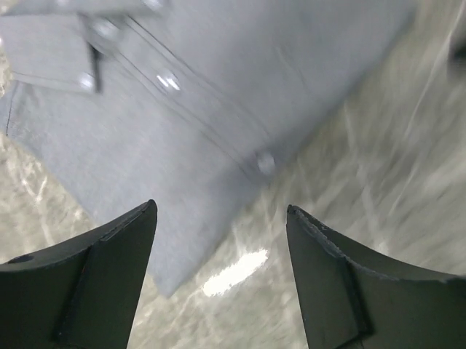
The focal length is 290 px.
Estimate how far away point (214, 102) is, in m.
0.193
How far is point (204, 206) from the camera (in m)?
0.211
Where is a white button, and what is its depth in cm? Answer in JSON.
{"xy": [266, 161], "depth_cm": 19.7}
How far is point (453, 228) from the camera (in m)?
0.202
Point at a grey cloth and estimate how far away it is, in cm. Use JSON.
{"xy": [207, 91], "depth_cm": 19.3}
